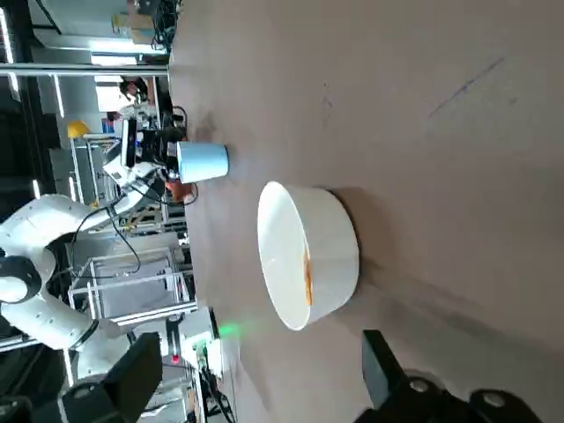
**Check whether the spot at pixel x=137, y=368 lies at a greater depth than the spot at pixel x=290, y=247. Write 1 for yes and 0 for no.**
0

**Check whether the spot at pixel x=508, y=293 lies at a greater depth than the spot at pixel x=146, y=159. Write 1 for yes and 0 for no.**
0

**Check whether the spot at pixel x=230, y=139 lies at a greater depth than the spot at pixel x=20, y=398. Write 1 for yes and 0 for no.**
1

